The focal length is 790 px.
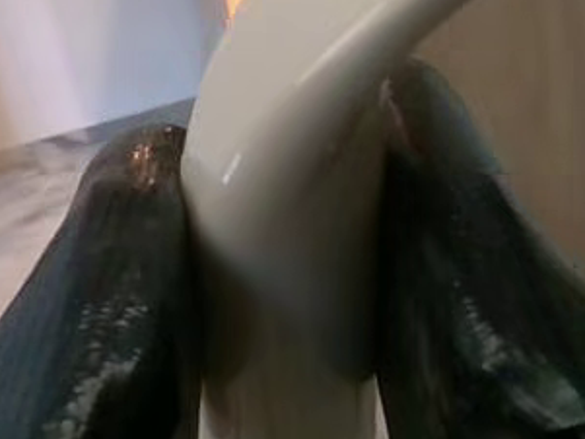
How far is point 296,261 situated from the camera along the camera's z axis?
7.1cm

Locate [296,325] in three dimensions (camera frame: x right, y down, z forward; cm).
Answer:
(0.0, 1.0, 7.7)

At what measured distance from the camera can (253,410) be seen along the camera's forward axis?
0.283 ft

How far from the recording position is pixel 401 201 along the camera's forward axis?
0.235 feet

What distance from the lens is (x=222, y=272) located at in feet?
0.238

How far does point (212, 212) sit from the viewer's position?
2.72 inches

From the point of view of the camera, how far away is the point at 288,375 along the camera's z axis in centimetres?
8.2

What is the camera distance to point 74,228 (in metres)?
0.071

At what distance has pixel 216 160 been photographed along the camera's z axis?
6.8 centimetres

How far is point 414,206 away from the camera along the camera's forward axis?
0.070m
